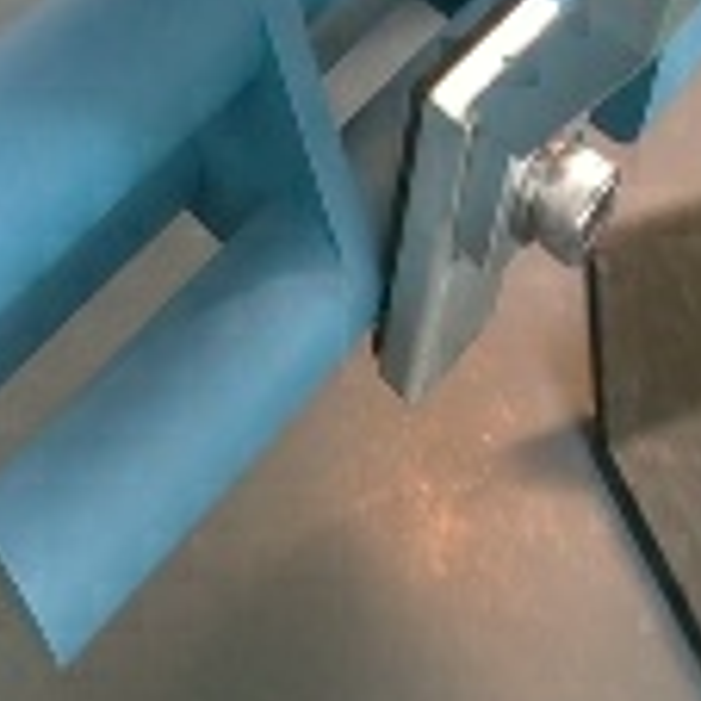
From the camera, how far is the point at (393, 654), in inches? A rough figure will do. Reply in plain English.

It's about 9 inches away.

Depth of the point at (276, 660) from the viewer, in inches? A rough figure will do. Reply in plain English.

It's 9 inches away.

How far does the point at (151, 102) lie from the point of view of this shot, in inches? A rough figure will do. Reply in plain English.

Looks like 4 inches.

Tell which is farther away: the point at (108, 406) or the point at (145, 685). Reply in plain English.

Farther: the point at (145, 685)

